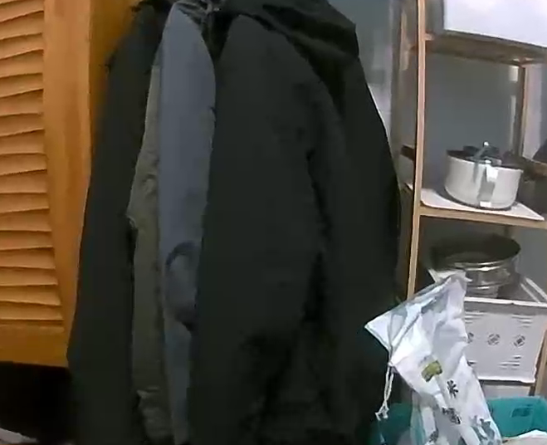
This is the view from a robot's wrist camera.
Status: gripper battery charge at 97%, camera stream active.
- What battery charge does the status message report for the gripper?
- The reported gripper battery charge is 97%.
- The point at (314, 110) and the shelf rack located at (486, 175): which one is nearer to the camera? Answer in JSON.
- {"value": "point at (314, 110)"}
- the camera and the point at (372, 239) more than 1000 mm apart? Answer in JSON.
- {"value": false}
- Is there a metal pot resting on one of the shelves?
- Yes, a metal pot is resting on a shelf on the right side.
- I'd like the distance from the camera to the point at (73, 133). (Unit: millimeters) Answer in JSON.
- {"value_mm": 698}
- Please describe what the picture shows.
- The picture shows several dark garments hanging between a louvred wooden panel on the left and a shelf rack holding cookware and a basket on the right, with a white printed bag in front of the rack.
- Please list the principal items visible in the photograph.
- The photograph shows hanging dark garments, an orange-brown louvred panel, a shelf rack, metal cookware, a white perforated basket, and a white printed bag.
